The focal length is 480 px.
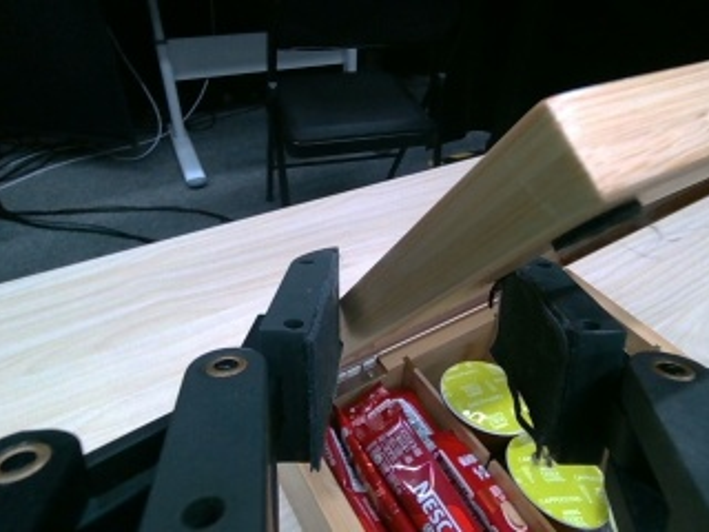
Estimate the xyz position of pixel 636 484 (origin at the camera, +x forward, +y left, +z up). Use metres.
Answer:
(0.068, -0.042, -0.032)

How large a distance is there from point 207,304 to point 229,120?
1.968 metres

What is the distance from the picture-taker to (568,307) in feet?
0.259

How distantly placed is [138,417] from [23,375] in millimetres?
95

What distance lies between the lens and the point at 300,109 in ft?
4.079

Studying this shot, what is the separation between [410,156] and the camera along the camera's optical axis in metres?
1.943

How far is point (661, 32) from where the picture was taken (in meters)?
1.112

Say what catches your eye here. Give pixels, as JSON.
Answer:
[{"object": "raised lid", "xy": [621, 142]}]

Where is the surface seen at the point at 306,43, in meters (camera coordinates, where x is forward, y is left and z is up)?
(1.065, 0.103, 0.491)

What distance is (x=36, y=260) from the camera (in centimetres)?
140.6

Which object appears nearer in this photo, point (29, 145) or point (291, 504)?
point (291, 504)

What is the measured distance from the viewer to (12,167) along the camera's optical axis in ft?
5.881

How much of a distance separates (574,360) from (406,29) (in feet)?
3.935

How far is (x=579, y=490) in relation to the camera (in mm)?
216

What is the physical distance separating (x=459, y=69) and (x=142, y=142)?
1.266 meters

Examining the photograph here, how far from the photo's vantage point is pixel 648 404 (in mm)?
62

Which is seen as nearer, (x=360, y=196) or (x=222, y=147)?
(x=360, y=196)

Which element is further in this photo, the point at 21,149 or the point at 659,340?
the point at 21,149
